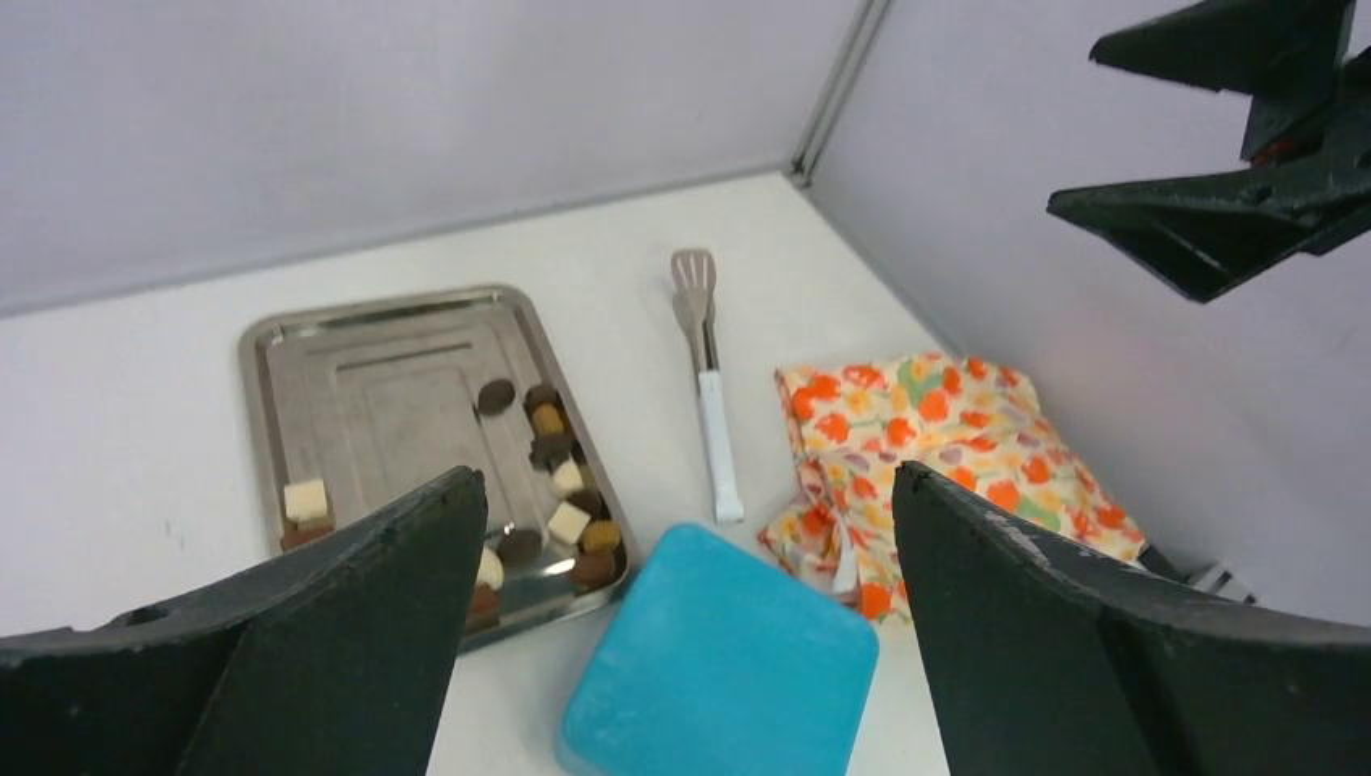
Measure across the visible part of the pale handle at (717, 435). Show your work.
True span ≈ 14.4 cm
Edges: (709, 370), (730, 523)
Span in the image = √((730 − 709)² + (523 − 370)²) = 154 px
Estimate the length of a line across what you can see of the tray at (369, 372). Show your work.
True span ≈ 25.5 cm
Edges: (268, 517), (580, 415)
Span in the image = √((580 − 268)² + (517 − 415)²) = 328 px
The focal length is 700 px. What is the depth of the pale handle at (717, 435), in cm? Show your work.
Distance from the camera = focal length × true span / span in the image = 700 × 14.4 / 154 = 65.5 cm
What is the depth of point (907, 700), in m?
0.565
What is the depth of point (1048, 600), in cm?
8.3
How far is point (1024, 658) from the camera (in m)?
0.090
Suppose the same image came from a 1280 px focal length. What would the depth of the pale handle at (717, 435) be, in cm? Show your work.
Distance from the camera = focal length × true span / span in the image = 1280 × 14.4 / 154 = 119.7 cm
